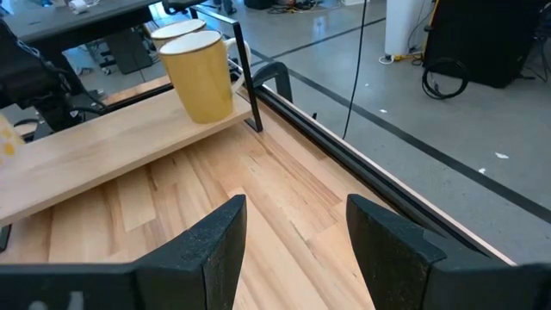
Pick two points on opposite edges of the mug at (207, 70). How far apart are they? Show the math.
True size: about 13.4 cm
Edge pixels: (191, 32), (227, 114)
Size in the image = sqrt((227 - 191)^2 + (114 - 32)^2) = 90 px
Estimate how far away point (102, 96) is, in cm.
65.8
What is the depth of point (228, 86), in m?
0.438
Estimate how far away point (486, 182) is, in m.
1.320
